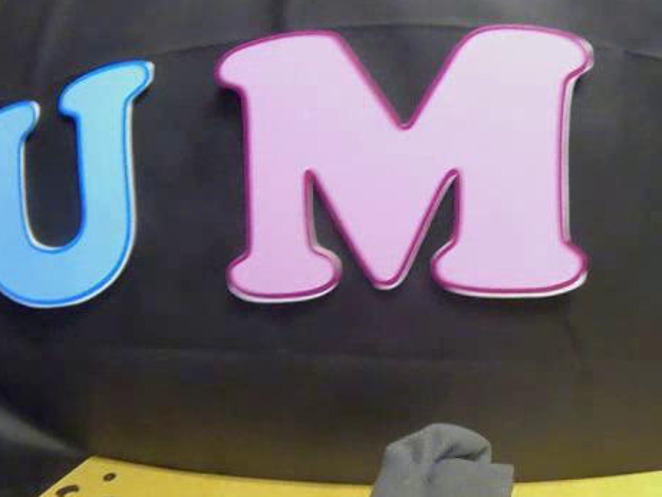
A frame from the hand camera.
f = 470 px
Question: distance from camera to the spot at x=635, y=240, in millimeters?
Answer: 391 millimeters

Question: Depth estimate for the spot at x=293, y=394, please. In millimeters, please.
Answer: 510 millimeters

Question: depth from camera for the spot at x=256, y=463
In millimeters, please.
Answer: 572 millimeters

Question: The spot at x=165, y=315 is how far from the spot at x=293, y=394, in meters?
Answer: 0.183 meters

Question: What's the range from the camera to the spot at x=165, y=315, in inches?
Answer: 19.8 inches

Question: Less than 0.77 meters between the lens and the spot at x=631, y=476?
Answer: Yes

